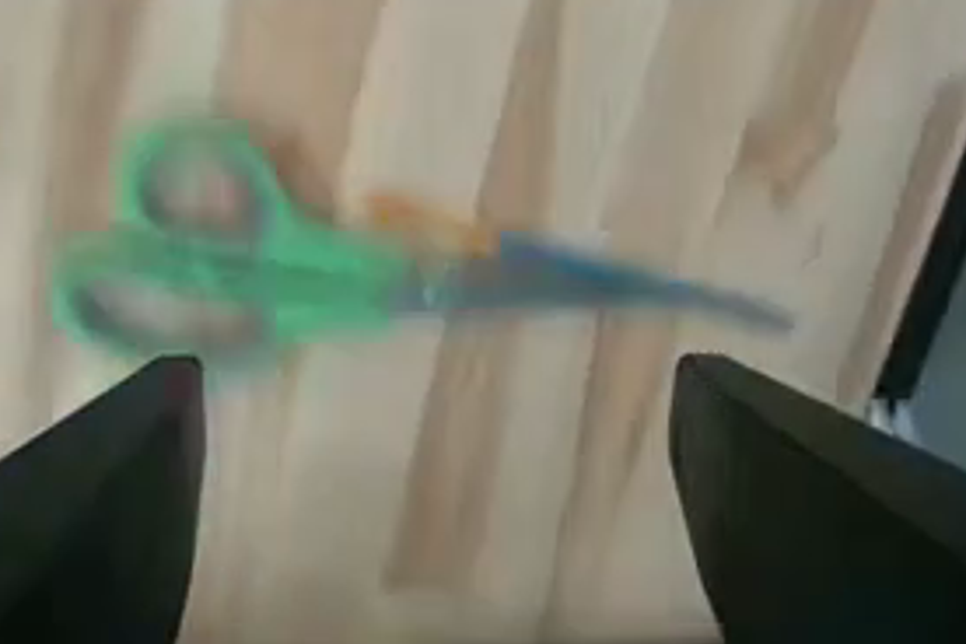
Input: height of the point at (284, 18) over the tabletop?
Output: About 0.0 cm.
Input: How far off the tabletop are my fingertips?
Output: About 21.0 cm.
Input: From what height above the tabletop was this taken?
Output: About 29.8 cm.
